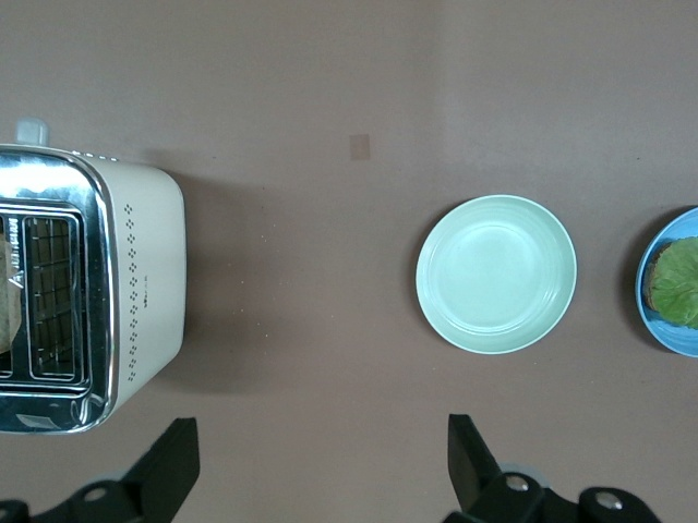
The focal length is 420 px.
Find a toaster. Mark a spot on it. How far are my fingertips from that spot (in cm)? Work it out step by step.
Where the fingertips would meet: at (325, 425), depth ≈ 16.4 cm
Toaster: at (93, 244), depth ≈ 34.3 cm
Ahead = object depth - fingertip depth = 34.3 - 16.4 = 17.9 cm
Right of the fingertips ≈ -20.2 cm
Down from the fingertips ≈ -8.0 cm
Straight-line distance = sqrt(ahead^2 + right^2 + down^2) = sqrt(17.9^2 + (-20.2)^2 + (-8.0)^2) = 28.2 cm
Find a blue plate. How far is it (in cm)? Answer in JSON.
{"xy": [677, 338], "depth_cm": 54.1}
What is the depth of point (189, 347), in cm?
54.9
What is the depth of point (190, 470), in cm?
14.4
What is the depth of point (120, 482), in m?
0.112
